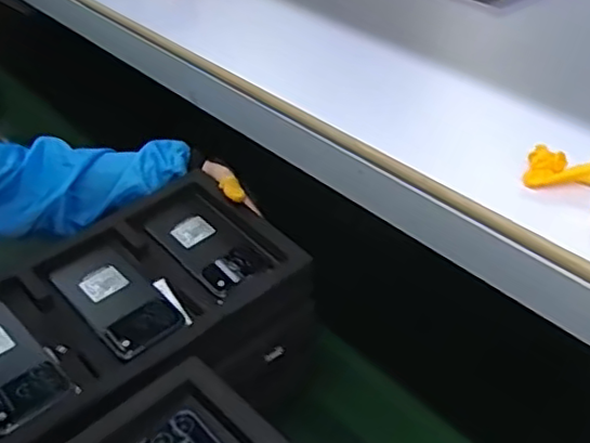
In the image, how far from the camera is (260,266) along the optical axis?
2.511ft

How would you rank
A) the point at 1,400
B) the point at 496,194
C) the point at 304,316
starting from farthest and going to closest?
the point at 496,194 → the point at 304,316 → the point at 1,400

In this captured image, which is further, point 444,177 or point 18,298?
point 444,177

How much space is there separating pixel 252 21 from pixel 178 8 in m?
0.136

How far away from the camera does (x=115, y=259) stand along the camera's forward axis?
771 millimetres

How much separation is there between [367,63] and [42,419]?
786mm

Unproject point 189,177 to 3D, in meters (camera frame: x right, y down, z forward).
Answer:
(-0.133, -0.059, 0.858)

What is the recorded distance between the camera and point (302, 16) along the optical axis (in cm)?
107.2

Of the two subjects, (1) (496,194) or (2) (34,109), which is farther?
(2) (34,109)

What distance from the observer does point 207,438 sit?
1.817ft

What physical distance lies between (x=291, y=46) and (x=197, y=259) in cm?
47.6

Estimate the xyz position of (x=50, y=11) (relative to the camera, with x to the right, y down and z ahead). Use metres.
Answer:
(-0.416, -0.362, 1.139)

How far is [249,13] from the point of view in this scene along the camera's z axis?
102.5cm

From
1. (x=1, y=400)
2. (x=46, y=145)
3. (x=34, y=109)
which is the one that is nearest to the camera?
(x=1, y=400)

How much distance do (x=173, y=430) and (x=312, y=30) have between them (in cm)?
73.4

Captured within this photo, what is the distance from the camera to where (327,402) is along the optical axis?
0.851 metres

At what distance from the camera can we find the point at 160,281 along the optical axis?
29.79 inches

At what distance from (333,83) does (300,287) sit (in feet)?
1.696

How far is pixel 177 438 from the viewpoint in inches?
21.77

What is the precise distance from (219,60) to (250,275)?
0.432 m

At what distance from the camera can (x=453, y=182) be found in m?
1.281

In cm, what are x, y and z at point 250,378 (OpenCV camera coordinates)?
(-4.8, 17.8, 77.2)
